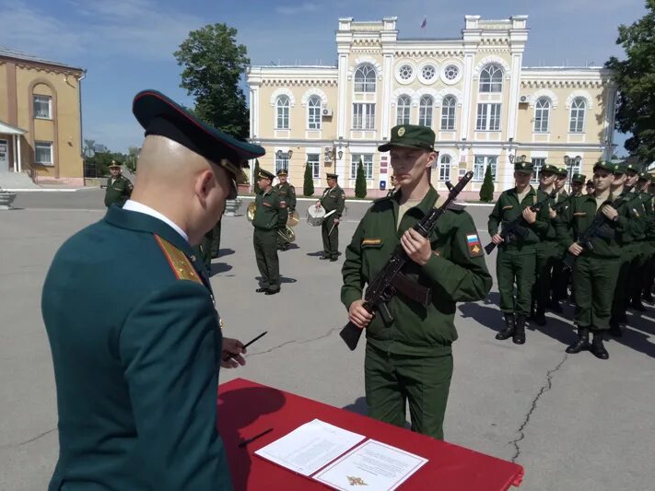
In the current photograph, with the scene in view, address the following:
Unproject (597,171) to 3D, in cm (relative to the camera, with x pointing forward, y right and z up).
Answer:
(631, 355, 97)

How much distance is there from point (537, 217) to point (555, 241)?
3.74 ft

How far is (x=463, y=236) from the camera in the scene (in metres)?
2.78

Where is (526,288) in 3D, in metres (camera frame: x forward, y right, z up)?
(6.40, 2.65, -0.58)

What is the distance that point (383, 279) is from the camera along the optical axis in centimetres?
275

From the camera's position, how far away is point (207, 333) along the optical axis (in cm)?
116

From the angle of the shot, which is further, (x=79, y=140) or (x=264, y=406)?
(x=79, y=140)

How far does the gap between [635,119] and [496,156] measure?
34.2 feet

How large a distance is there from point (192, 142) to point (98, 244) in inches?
14.2

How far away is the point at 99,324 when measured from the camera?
43.9 inches

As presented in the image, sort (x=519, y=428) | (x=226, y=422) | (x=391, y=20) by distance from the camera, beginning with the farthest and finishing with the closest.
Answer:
(x=391, y=20), (x=519, y=428), (x=226, y=422)

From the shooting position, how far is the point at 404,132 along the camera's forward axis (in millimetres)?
2836

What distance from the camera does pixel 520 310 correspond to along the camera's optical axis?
6.37 m

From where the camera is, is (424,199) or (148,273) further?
(424,199)

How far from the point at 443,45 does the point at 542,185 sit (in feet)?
118

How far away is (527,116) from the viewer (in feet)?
130

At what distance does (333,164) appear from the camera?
42.3m

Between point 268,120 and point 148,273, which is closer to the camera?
point 148,273

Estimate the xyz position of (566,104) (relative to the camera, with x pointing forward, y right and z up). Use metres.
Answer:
(39.11, 19.43, 11.47)

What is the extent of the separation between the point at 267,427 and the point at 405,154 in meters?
1.70

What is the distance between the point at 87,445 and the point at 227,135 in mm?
888

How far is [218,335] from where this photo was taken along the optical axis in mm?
1244

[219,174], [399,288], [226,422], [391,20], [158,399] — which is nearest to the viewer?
[158,399]
